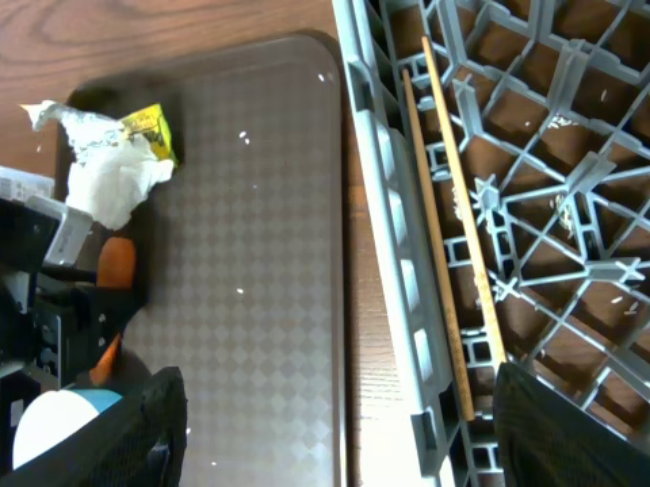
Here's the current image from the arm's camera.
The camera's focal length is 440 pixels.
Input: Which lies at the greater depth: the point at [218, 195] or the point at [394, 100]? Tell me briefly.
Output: The point at [218, 195], by depth.
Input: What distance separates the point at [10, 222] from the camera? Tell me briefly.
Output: I'd say 309 mm.
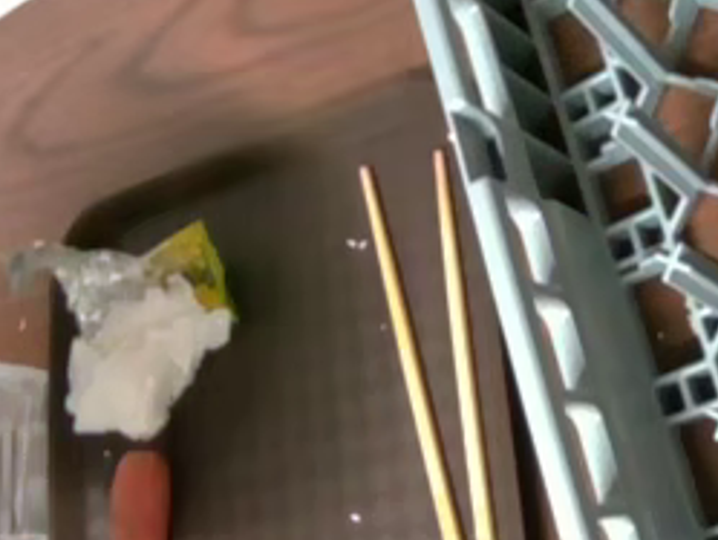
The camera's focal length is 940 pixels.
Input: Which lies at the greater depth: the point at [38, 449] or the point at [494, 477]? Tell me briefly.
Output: The point at [38, 449], by depth.
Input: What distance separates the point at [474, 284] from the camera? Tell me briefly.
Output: I'd say 429 mm.
